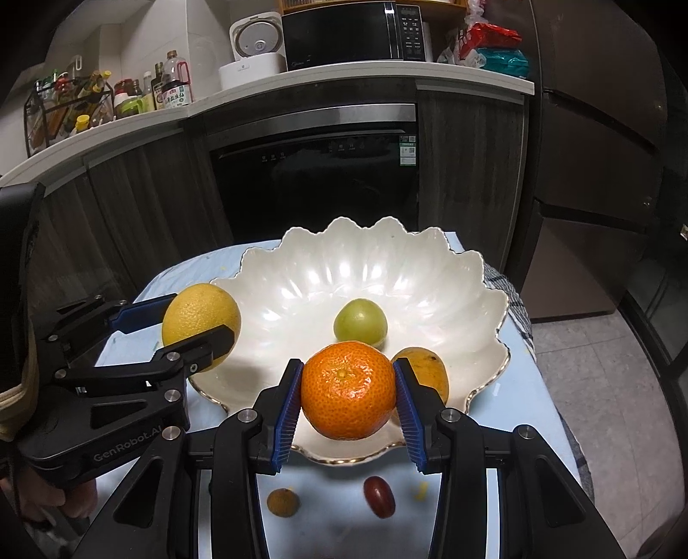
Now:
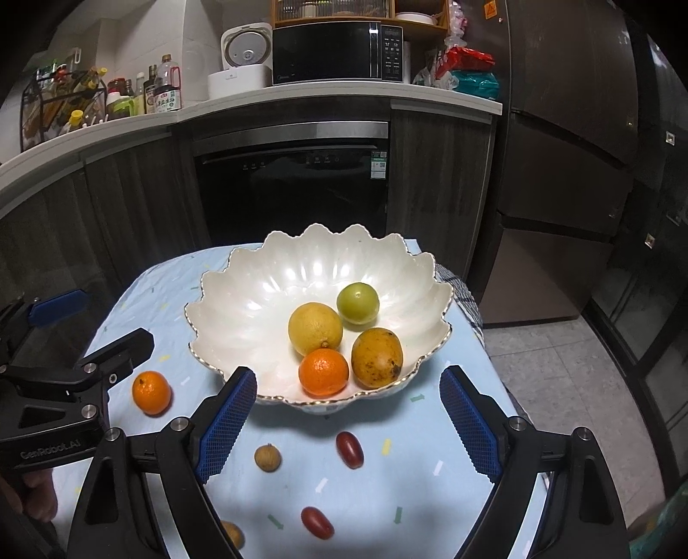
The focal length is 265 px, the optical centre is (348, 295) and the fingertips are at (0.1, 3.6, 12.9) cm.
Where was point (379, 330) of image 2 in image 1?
[419, 351]
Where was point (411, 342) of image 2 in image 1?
[456, 362]
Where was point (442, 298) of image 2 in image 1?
[494, 309]
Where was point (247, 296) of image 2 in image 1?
[263, 305]
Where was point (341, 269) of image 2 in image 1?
[371, 270]
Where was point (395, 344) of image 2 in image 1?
[440, 372]
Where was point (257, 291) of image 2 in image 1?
[275, 298]
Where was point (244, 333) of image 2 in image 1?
[259, 349]
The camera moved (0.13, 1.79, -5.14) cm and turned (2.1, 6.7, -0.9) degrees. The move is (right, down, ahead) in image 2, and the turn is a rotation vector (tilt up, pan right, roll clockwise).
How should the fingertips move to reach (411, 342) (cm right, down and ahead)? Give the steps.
In image 1: (456, 362)
Lens distortion: too large to triangulate
Depth by eye ≈ 26.6 cm
Right of the camera ≈ 6.6 cm
Down from the camera ≈ 4.8 cm
Offset = (right, down, depth) − fingertips = (6.6, 4.8, 26.6) − (0.1, 3.6, 12.9) = (6.5, 1.2, 13.7) cm
Between the fingers? no
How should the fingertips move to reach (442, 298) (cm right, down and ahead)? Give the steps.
In image 1: (494, 309)
Lens distortion: noticeable, but triangulation still works here
With the camera's turn undone = (494, 309) rotated by (-2.1, -6.7, 0.9) degrees = (456, 320)
Disparity in y = 320 − 298 = 22 px
Pixels from centre = 320 − 295 = 25 px
Depth = (focal length × move down − pixels from centre × move ahead) ÷ disparity = (265 × 1.79 − 25 × (-5.14)) ÷ 22 = (474.35 − (-128.5)) ÷ 22 = 602.85 ÷ 22 = 27.4 cm
Right of the camera ≈ 10.2 cm
Down from the camera ≈ 0.3 cm
Offset = (right, down, depth) − fingertips = (10.2, 0.3, 27.4) − (0.1, 3.6, 12.9) = (10.1, -3.3, 14.5) cm
Between the fingers? no
